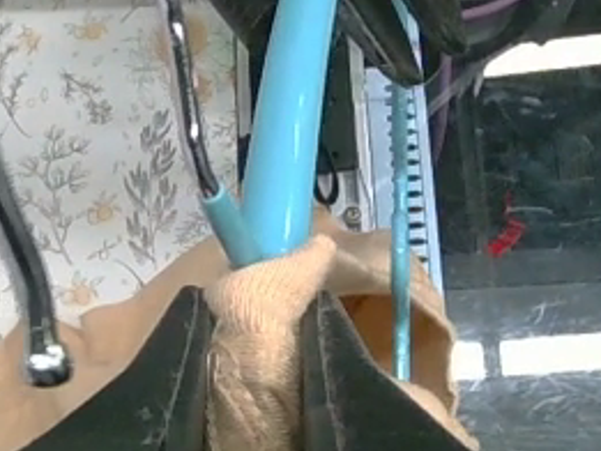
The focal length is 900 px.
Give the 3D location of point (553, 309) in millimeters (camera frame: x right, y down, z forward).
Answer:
(162, 53, 582)

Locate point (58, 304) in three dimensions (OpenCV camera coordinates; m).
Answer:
(-0.164, 0.054, 0.604)

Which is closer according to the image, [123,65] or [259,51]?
[259,51]

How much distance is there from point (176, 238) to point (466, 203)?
0.197 meters

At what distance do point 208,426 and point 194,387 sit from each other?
0.061ft

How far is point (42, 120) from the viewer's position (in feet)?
2.086

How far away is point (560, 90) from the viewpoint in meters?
0.615

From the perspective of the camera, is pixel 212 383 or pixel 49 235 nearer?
pixel 212 383

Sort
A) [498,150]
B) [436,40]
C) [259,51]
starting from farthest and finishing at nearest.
[498,150]
[259,51]
[436,40]

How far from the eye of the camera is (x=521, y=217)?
597 mm

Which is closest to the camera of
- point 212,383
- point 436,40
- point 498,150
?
point 212,383

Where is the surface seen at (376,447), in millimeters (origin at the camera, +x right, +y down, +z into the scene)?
(7, 20, 81)

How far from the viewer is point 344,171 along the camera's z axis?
608 mm

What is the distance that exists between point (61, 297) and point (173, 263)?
0.080 metres

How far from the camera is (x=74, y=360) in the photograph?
588 millimetres

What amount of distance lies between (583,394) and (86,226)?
34.4cm

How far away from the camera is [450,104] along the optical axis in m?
0.617

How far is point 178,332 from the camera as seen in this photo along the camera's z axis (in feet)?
0.378

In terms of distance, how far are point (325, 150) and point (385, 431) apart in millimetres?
526

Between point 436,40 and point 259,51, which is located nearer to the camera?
point 436,40

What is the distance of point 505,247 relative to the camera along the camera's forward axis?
1.945 feet

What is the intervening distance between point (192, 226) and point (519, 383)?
236 mm

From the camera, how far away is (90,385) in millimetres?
583
